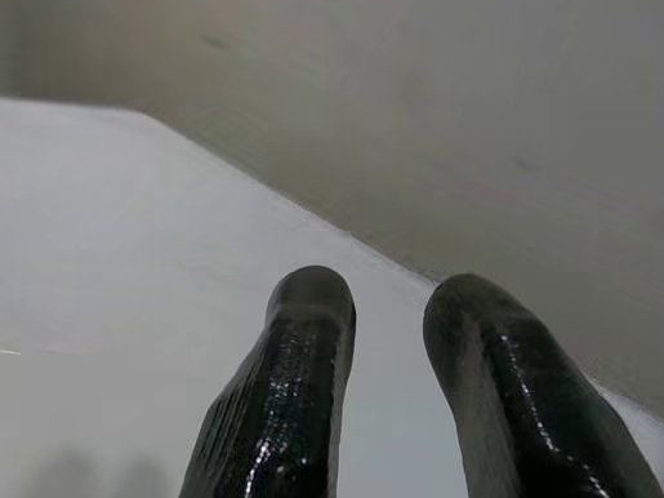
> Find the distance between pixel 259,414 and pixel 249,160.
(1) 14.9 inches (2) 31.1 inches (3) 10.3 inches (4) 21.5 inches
(2) 31.1 inches
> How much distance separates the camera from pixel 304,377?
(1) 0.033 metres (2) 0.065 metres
(2) 0.065 metres
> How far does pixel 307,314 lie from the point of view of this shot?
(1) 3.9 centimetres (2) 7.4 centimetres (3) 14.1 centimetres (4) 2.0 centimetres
(2) 7.4 centimetres
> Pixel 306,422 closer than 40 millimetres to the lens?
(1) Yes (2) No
(2) No
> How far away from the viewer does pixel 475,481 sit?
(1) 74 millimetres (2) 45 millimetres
(1) 74 millimetres
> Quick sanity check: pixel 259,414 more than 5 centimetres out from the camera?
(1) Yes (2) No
(1) Yes
